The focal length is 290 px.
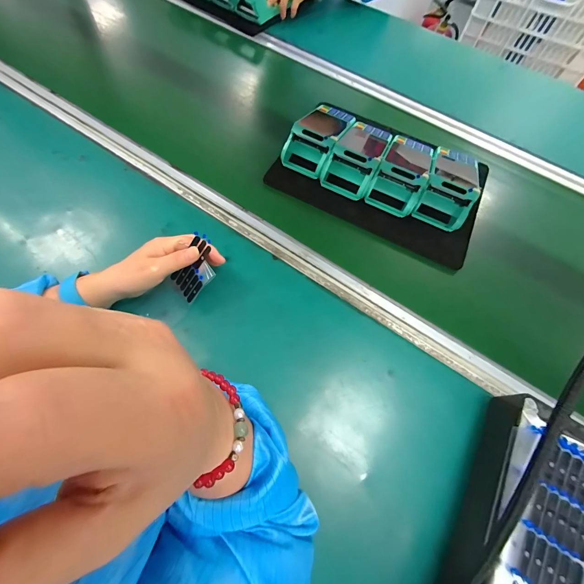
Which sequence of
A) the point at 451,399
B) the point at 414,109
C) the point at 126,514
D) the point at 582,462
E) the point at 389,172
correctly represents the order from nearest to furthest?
the point at 126,514, the point at 582,462, the point at 451,399, the point at 389,172, the point at 414,109

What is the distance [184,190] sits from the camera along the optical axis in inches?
18.27

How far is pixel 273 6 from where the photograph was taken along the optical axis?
2.132 ft

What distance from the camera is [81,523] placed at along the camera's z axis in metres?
0.076

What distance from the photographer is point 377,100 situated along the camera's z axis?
62.8cm

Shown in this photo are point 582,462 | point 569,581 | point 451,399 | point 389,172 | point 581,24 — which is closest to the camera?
point 569,581

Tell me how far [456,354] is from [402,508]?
0.198 metres

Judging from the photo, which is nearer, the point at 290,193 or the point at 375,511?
the point at 375,511

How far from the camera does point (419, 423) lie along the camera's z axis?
14.42 inches

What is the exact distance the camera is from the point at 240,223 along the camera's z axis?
453 millimetres

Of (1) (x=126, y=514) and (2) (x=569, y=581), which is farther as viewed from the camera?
(2) (x=569, y=581)

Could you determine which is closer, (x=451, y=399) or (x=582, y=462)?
(x=582, y=462)

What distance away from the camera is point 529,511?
287mm

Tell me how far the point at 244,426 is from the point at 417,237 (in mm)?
423

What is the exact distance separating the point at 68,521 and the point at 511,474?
14.95 inches

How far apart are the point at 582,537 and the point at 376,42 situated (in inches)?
43.96

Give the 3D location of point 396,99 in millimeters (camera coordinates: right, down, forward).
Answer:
(219, -412, 622)

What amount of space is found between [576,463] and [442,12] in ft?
6.267

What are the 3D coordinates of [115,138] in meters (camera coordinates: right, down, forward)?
(-0.312, -0.271, 0.488)

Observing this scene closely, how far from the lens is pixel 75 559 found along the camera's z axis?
0.074 m

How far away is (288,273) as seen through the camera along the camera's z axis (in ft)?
1.406

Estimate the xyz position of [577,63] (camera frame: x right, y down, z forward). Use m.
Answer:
(0.949, -0.768, 1.008)

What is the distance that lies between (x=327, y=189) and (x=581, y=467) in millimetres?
440
